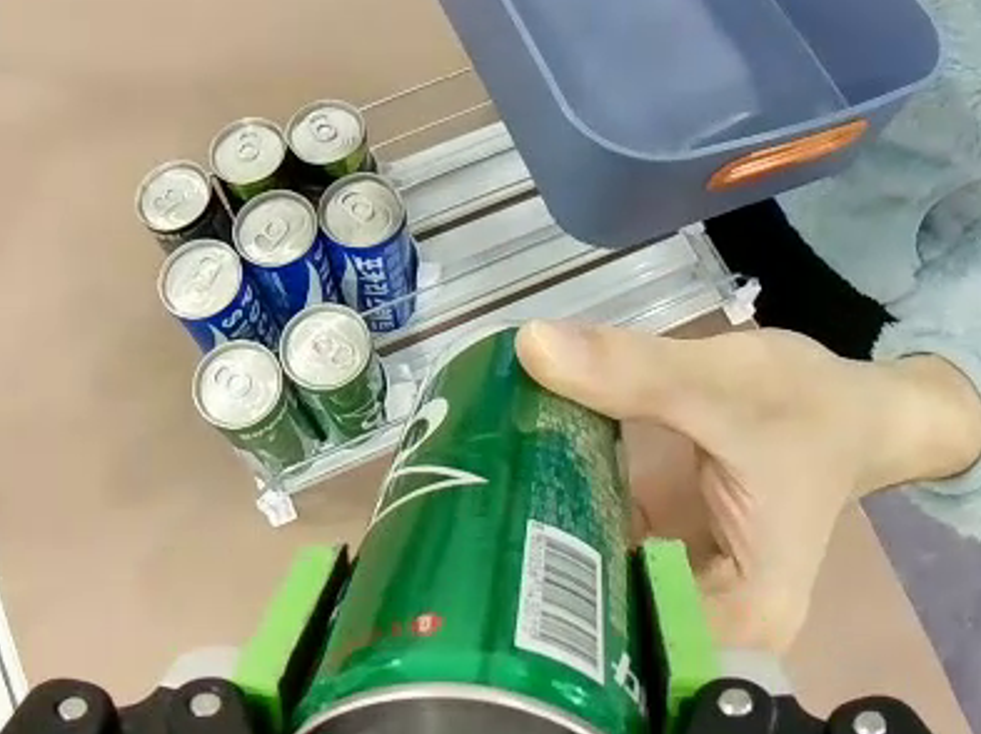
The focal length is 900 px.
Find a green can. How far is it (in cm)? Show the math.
Pixel: (240, 390)
Opposite edges: (215, 429), (287, 389)
Size in pixels = √((287 − 215)² + (429 − 389)²) = 82 px
Physical size ≈ 4.6 cm
Depth = focal length × physical size / size in pixels = 900 × 4.6 / 82 = 50.5 cm
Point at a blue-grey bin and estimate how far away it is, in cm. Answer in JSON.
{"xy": [690, 36], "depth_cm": 45.6}
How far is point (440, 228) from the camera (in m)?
0.68
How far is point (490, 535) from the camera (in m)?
0.12
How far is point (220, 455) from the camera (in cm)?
61.8
